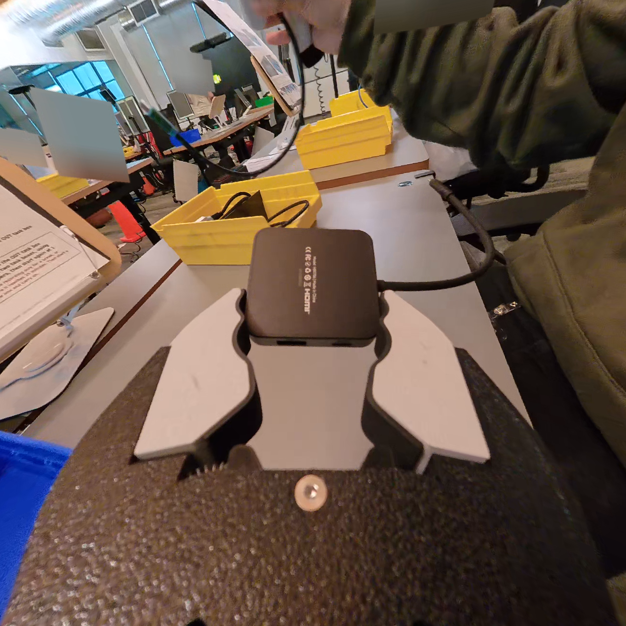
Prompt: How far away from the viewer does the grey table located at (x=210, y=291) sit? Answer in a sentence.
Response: I'd say 0.497 m.

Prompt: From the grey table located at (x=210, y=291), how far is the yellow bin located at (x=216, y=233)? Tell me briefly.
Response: Looks like 0.108 m.

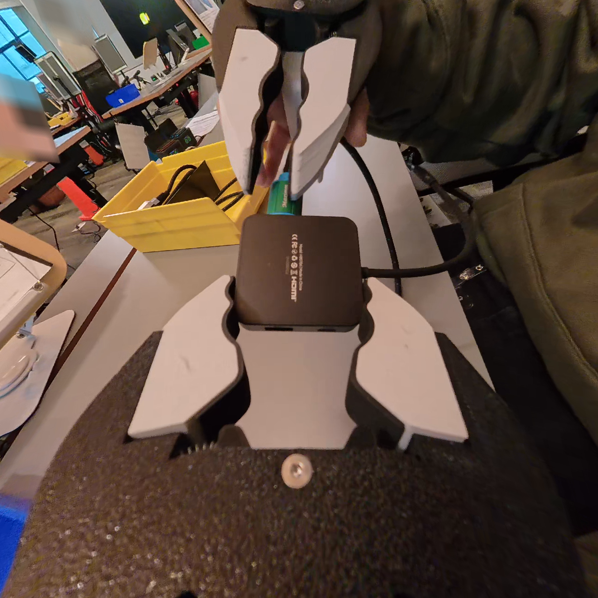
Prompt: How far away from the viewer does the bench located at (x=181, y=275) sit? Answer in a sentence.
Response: I'd say 0.456 m.

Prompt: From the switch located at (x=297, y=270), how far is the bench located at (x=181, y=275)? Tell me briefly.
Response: Looks like 0.399 m.

